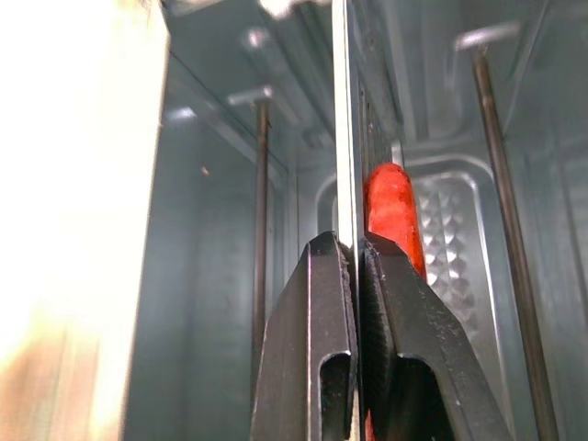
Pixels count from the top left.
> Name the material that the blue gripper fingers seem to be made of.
The gripper fingers are black rather than blue, and they look like plastic.
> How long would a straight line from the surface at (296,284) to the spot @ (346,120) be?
The distance is about 5.4 centimetres.
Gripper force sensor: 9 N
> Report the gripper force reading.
The gripper force reading is 9 N.
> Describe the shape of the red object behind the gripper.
Elongated with a rounded end
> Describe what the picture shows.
A black gripper holds a thin, flat item seen edge-on, with a red object behind it, a grey surface with raised bumps and two thin rods in the background, and a pale, blurry surface on the left.
